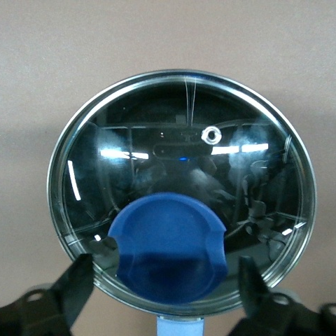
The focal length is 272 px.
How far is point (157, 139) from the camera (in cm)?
16.6
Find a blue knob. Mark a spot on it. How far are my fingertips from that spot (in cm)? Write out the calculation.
Where the fingertips would meet: at (166, 273), depth ≈ 16.4 cm
Blue knob: at (168, 241), depth ≈ 13.3 cm
Forward = object depth - fingertip depth = 13.3 - 16.4 = -3.1 cm
Right of the fingertips ≈ 0.3 cm
Down from the fingertips ≈ -2.8 cm
Distance = √(forward² + right² + down²) = √((-3.1)² + 0.3² + (-2.8)²) = 4.2 cm
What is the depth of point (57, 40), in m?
0.237
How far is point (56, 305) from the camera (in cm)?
10.3
